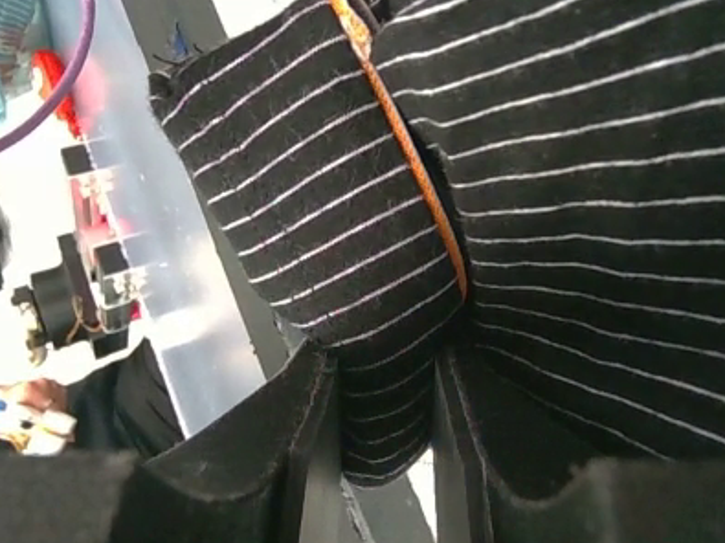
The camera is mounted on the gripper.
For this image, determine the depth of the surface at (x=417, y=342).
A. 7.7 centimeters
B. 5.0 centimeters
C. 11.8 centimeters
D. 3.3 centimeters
C
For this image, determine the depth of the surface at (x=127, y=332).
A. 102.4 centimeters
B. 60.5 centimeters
A
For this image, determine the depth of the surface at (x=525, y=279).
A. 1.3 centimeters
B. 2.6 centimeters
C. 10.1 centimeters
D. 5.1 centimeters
C
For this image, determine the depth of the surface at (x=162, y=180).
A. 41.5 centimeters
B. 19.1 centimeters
A
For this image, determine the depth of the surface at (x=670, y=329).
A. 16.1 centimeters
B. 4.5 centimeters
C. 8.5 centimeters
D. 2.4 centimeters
C
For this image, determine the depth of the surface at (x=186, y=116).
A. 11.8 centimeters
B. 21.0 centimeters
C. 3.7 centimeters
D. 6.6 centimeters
A
